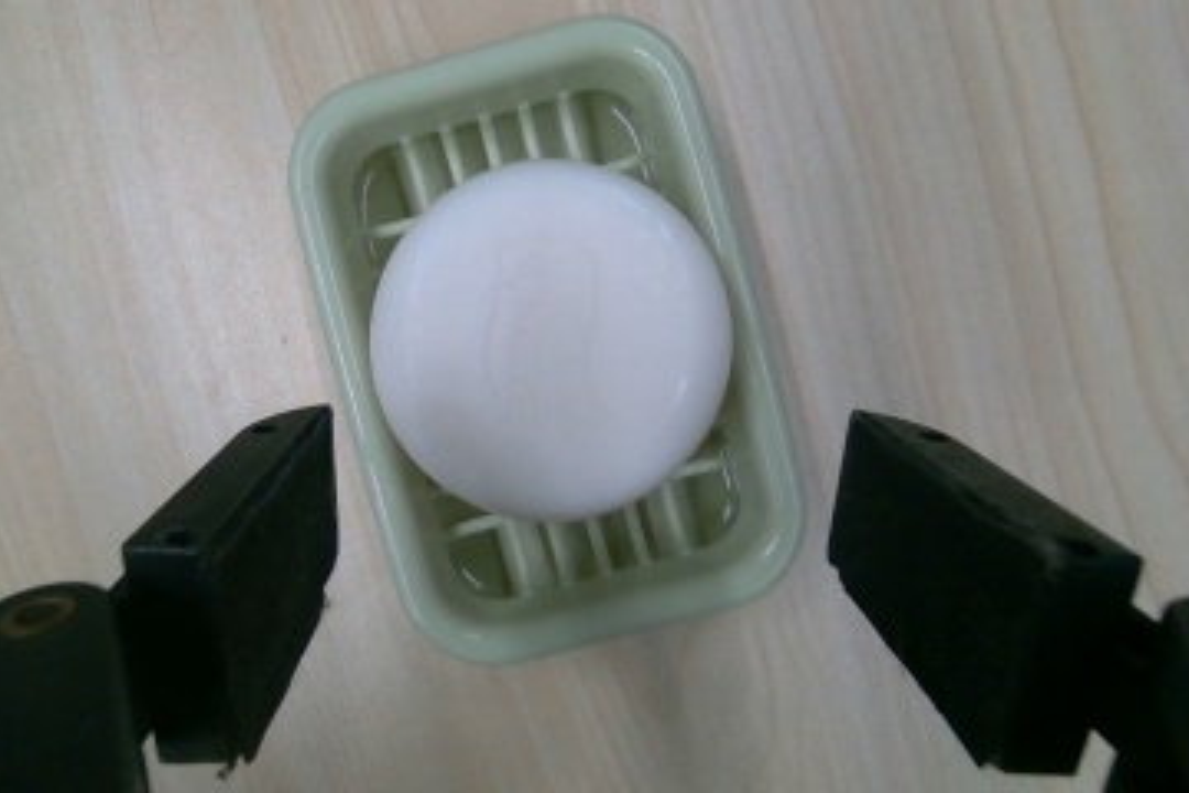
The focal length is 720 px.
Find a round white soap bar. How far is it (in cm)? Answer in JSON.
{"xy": [553, 358], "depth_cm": 12.3}
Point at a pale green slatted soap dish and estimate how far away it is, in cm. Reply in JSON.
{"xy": [761, 434], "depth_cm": 14.1}
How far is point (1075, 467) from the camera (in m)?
0.175
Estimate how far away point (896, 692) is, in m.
0.178
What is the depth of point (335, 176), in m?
0.147
